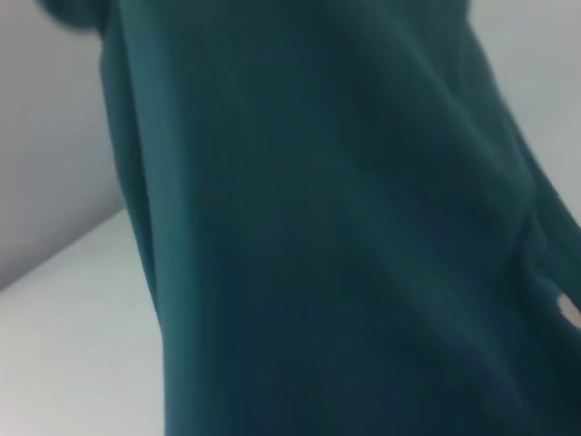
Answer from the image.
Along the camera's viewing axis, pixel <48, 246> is 0.652 m out.
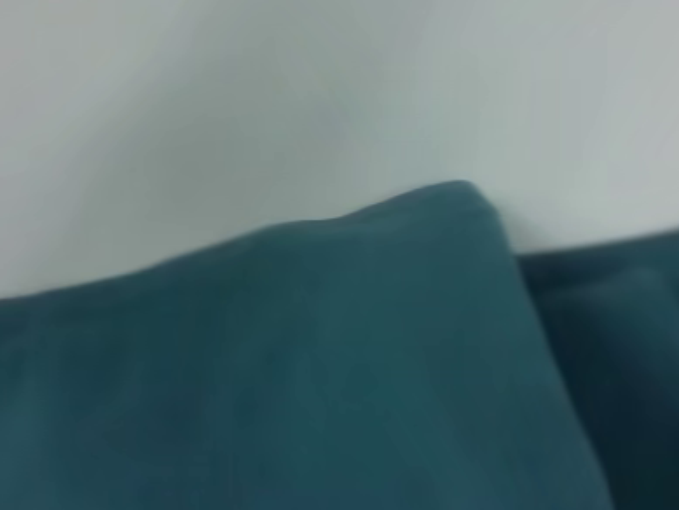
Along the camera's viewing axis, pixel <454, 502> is 0.317 m out.
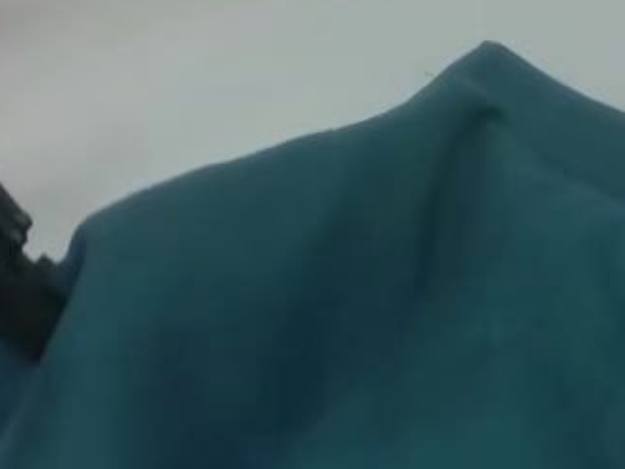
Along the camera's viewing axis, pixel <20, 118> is 0.518 m out.
